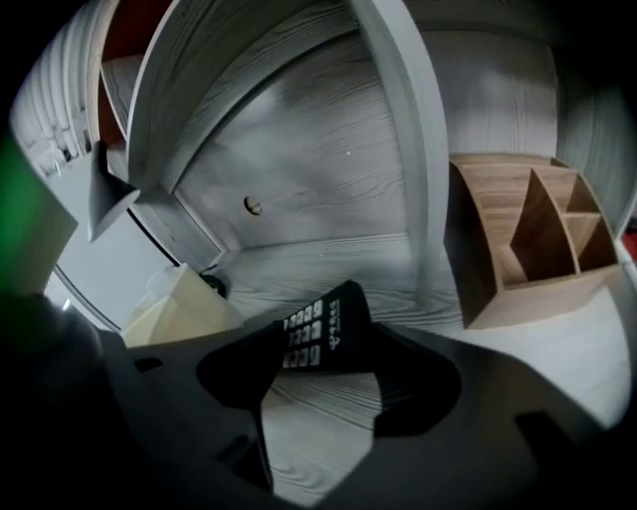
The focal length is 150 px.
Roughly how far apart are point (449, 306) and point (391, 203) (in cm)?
15.9

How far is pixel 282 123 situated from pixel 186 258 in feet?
1.63

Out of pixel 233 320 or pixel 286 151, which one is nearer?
pixel 233 320

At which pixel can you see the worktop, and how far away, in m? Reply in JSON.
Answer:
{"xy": [328, 264], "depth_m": 0.253}

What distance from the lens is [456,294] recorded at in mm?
132

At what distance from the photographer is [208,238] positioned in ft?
1.52

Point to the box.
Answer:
(180, 304)

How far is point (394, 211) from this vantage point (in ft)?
0.72

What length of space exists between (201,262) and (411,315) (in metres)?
0.60

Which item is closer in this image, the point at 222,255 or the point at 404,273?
the point at 404,273

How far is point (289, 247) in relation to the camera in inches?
13.78

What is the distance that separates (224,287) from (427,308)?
0.40 metres

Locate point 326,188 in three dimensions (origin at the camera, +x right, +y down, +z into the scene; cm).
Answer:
(0.4, -10.0, 23.0)

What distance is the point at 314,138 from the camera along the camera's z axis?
176mm

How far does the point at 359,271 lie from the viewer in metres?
0.22

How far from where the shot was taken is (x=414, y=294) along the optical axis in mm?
156

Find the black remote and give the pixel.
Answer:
(320, 330)

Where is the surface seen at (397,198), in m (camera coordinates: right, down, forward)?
(0.108, -0.077, 0.202)

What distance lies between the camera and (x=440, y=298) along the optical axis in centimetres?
13.8

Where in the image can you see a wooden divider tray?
(528, 240)
